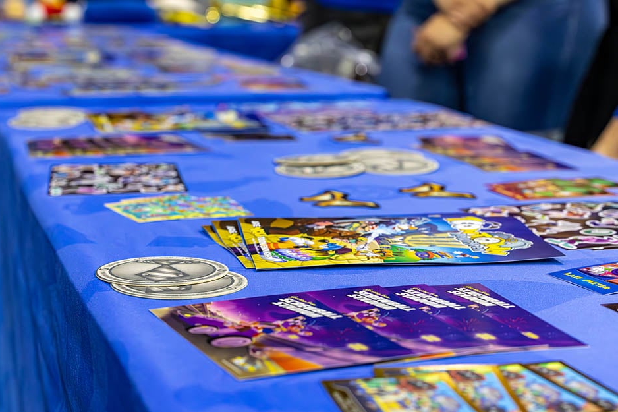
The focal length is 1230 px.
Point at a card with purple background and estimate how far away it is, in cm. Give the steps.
Pixel: (279, 336)
Opposite edges: (151, 310), (412, 353)
Apparent size = √((412 - 151)² + (353 - 310)²) = 265 px
Physical size ≈ 14.2 cm
Distance = focal length × physical size / apparent size = 1230 × 14.2 / 265 = 65.9 cm
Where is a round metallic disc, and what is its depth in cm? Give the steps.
Pixel: (188, 289)
Opposite edges: (114, 289), (246, 285)
Apparent size = √((246 - 114)² + (289 - 285)²) = 132 px
Physical size ≈ 7.6 cm
Distance = focal length × physical size / apparent size = 1230 × 7.6 / 132 = 70.8 cm
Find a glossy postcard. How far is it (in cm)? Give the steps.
Pixel: (389, 242)
Opposite edges: (244, 237), (559, 252)
Apparent size = √((559 - 244)² + (252 - 237)²) = 315 px
Physical size ≈ 20.8 cm
Distance = focal length × physical size / apparent size = 1230 × 20.8 / 315 = 81.2 cm
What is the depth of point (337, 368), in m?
0.633
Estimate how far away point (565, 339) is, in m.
0.665
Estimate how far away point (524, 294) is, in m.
0.724
